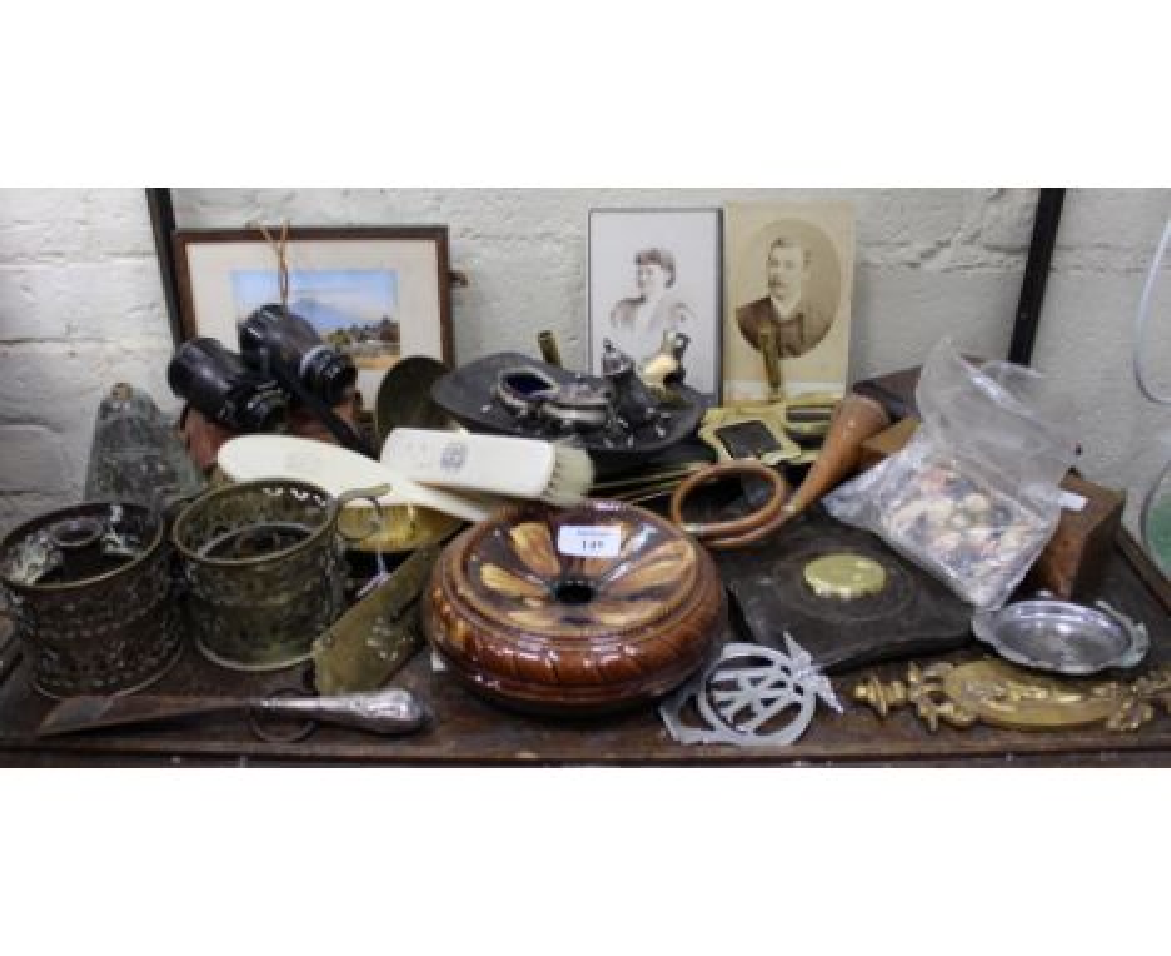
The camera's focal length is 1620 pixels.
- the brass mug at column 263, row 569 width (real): 4.5 in
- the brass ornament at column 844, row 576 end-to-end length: 2.2 in
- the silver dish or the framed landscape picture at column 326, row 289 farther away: The framed landscape picture
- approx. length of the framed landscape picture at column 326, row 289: 8.6 in
